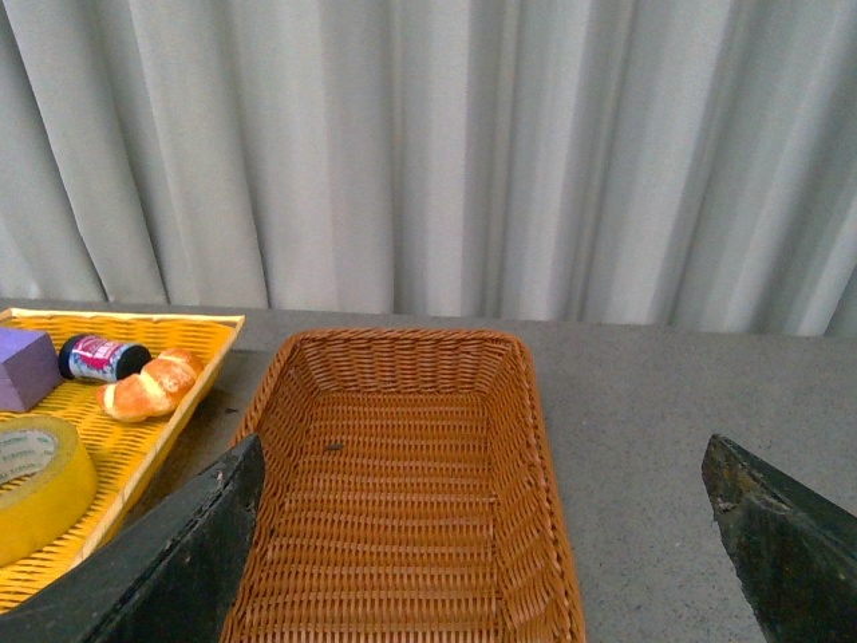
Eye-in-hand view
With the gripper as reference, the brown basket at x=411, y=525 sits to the left.
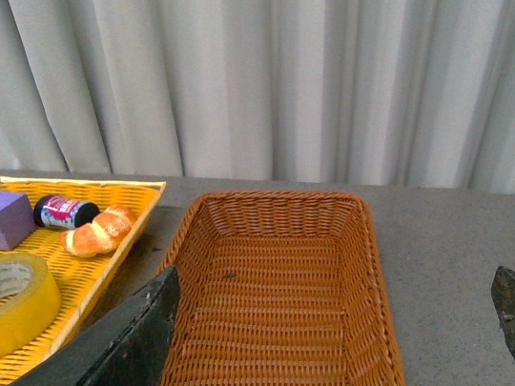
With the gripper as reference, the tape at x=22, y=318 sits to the left.
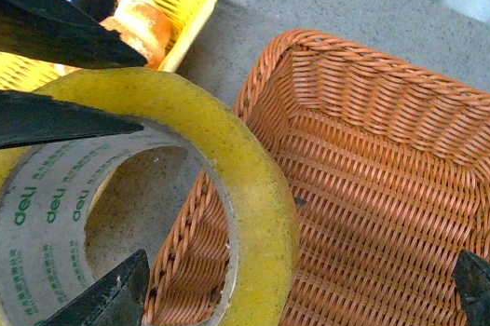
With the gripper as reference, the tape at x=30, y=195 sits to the left.
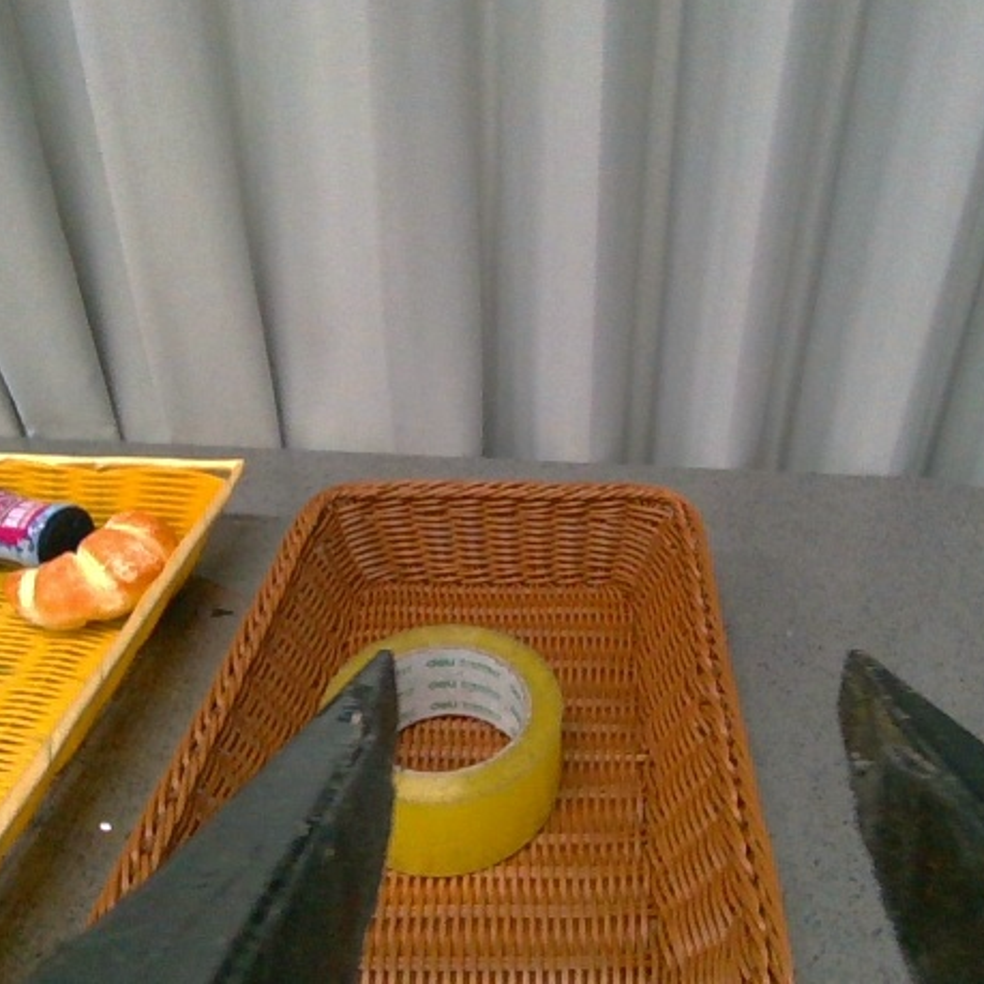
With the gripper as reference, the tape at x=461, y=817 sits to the left.
